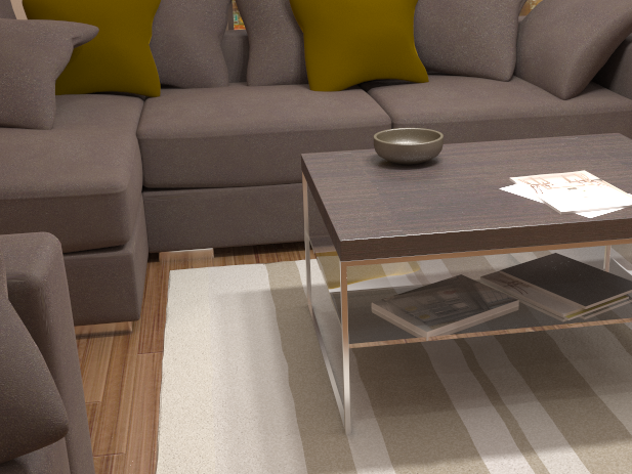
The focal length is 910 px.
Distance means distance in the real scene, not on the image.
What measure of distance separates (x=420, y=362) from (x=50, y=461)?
1.53 meters

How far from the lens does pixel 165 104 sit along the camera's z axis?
3854 mm

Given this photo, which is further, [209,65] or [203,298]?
[209,65]

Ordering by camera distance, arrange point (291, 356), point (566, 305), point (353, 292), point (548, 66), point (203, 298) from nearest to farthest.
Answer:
point (566, 305)
point (353, 292)
point (291, 356)
point (203, 298)
point (548, 66)

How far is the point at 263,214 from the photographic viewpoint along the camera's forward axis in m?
3.64

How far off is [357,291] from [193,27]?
205 cm

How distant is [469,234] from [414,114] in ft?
4.67

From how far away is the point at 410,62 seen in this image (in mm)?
4050

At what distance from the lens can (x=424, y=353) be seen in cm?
283

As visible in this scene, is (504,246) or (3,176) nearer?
(504,246)

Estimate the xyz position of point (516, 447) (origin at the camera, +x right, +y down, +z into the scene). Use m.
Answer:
(0.52, 0.54, 2.32)

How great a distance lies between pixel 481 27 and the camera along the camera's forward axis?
13.2 feet

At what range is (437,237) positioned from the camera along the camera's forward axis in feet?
7.37

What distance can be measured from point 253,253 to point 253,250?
37 millimetres

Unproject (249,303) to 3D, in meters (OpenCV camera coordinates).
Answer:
(-0.24, 0.24, 3.24)

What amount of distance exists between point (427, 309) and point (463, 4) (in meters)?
2.03

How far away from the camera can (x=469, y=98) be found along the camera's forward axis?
3.74 meters

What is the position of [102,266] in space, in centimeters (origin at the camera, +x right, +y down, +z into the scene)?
(-69, 10, 295)

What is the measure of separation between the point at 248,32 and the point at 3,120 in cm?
133

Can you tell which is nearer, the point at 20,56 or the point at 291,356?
the point at 291,356

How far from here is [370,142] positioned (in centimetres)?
359

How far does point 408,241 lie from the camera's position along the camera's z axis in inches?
88.3

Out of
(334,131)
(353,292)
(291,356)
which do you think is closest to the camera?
(353,292)
